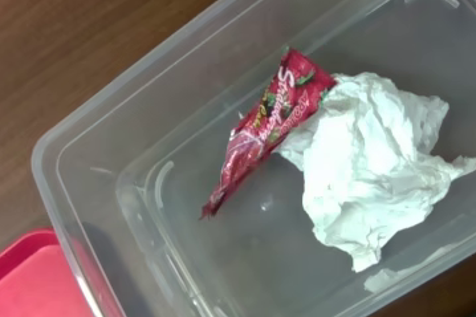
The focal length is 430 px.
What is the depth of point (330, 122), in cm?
27.4
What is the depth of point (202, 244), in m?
0.34
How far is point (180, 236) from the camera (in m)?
0.34
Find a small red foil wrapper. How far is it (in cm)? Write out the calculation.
Location: (300, 84)
Edge pixels: (209, 215), (313, 64)
Size in pixels = √((313 - 209)² + (215 - 64)²) = 183 px
True size ≈ 13.1 cm
Depth = focal length × true size / size in pixels = 430 × 13.1 / 183 = 30.8 cm
